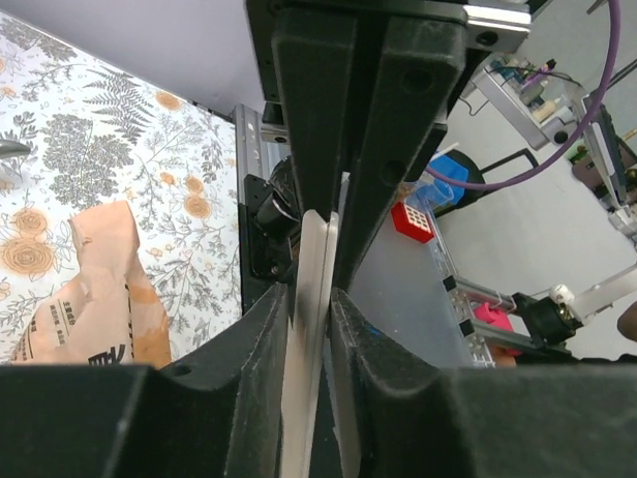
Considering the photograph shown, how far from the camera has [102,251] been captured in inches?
10.80

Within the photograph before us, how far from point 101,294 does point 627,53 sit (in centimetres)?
311.4

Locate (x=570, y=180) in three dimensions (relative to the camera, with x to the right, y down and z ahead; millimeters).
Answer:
(1415, -328, 2288)

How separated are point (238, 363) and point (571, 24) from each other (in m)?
3.186

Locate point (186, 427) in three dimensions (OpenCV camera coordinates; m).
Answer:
(-0.012, 0.017, 0.036)

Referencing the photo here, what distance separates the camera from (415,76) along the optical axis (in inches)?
4.30

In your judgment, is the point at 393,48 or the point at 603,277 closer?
the point at 393,48

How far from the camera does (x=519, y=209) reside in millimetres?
2430

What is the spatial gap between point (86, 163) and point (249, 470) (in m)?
0.520

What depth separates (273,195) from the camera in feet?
1.893

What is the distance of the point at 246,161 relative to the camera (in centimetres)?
69.3

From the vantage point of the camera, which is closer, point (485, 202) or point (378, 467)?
point (378, 467)

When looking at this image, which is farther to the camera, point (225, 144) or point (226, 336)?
point (225, 144)

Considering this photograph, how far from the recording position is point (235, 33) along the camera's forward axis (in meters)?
0.671

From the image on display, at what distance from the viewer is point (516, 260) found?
2.355 meters

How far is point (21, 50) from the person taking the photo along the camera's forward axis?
1.733 feet

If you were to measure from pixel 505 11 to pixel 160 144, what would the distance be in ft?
1.836
